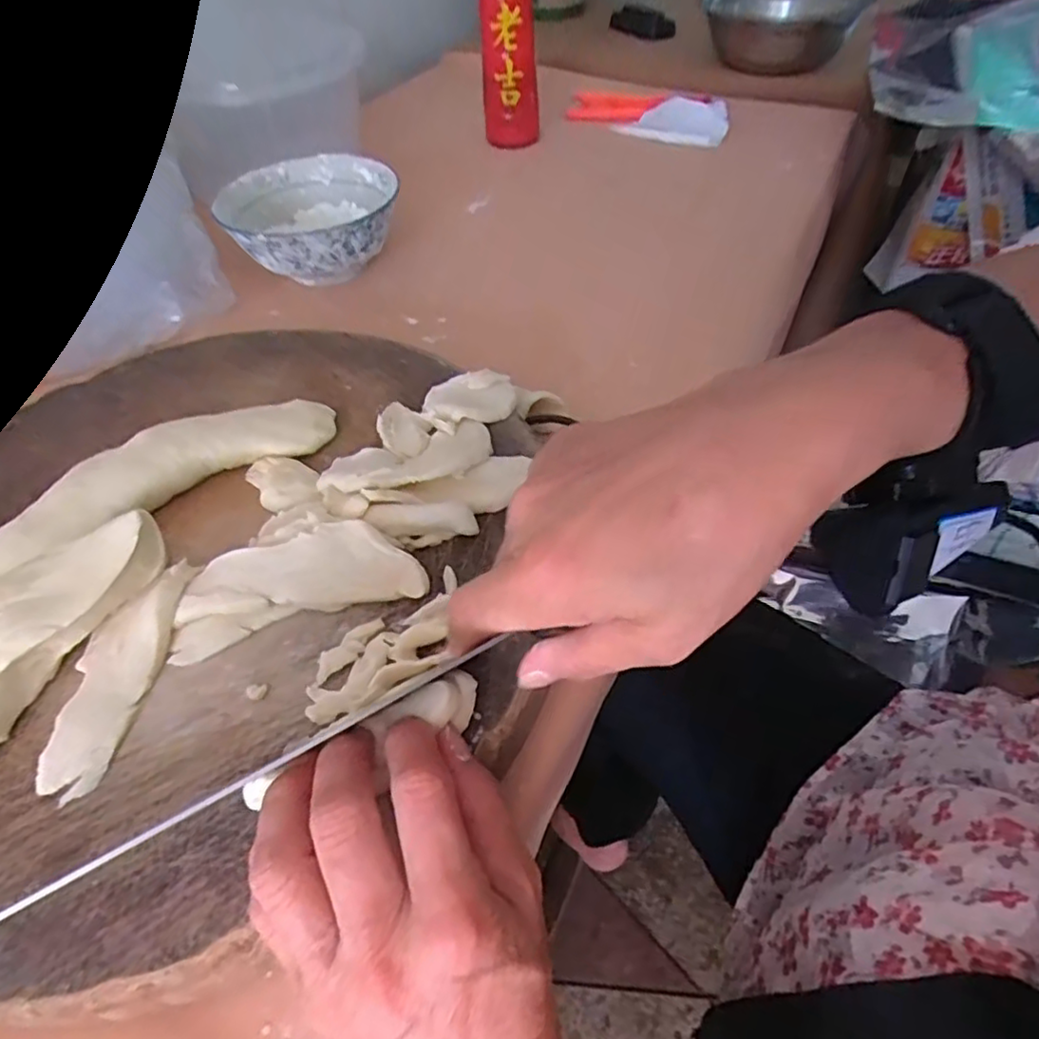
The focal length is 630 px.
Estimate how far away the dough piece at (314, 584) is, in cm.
27.8
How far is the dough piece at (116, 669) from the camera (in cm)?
25.9
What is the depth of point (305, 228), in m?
0.514
